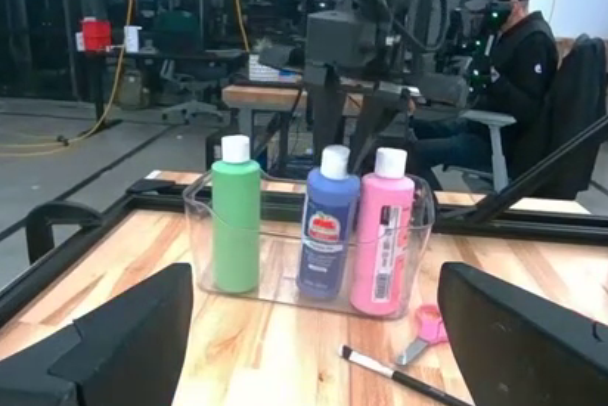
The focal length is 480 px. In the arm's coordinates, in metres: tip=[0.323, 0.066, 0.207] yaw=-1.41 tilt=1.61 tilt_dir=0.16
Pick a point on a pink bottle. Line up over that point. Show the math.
Pink bottle: pixel (387, 195)
Spot straight below the gripper: below the picture
Offset right in the picture: about 0.088 m
Offset up in the picture: about 0.318 m
Picture right, in the arm's axes = (cos(yaw), sin(yaw)) = (cos(-1.41), sin(-1.41)) = (0.160, -0.987)
Picture up, in the arm's axes = (-sin(yaw), cos(yaw)) = (0.987, 0.160)
Move = offset right * picture right + offset up * picture up = 0.088 * (0.160, -0.987) + 0.318 * (0.987, 0.160) = (0.328, -0.036) m
Goal = tip + move = (0.323, 0.066) + (0.328, -0.036) = (0.651, 0.030) m
Length of the move = sqrt(0.328^2 + (-0.036)^2) = 0.330 m
Lined up before the move (within 0.02 m)? 0.330 >= 0.02, so no
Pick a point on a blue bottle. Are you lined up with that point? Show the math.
Blue bottle: pixel (331, 183)
Spot straight below the gripper: below the picture
Offset right in the picture: about 0.037 m
Offset up in the picture: about 0.328 m
Picture right, in the arm's axes = (cos(yaw), sin(yaw)) = (cos(-1.41), sin(-1.41)) = (0.160, -0.987)
Picture up, in the arm's axes = (-sin(yaw), cos(yaw)) = (0.987, 0.160)
Move = offset right * picture right + offset up * picture up = 0.037 * (0.160, -0.987) + 0.328 * (0.987, 0.160) = (0.330, 0.016) m
Goal = tip + move = (0.323, 0.066) + (0.330, 0.016) = (0.653, 0.082) m
Length of the move = sqrt(0.330^2 + 0.016^2) = 0.330 m
Lined up (within 0.02 m)? 0.330 >= 0.02, so no
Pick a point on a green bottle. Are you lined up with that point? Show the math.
Green bottle: pixel (236, 171)
Spot straight below the gripper: below the picture
Offset right in the picture: about -0.052 m
Offset up in the picture: about 0.349 m
Picture right, in the arm's axes = (cos(yaw), sin(yaw)) = (cos(-1.41), sin(-1.41)) = (0.160, -0.987)
Picture up, in the arm's axes = (-sin(yaw), cos(yaw)) = (0.987, 0.160)
Move = offset right * picture right + offset up * picture up = -0.052 * (0.160, -0.987) + 0.349 * (0.987, 0.160) = (0.336, 0.107) m
Goal = tip + move = (0.323, 0.066) + (0.336, 0.107) = (0.659, 0.173) m
Length of the move = sqrt(0.336^2 + 0.107^2) = 0.353 m
Lined up (within 0.02 m)? 0.353 >= 0.02, so no
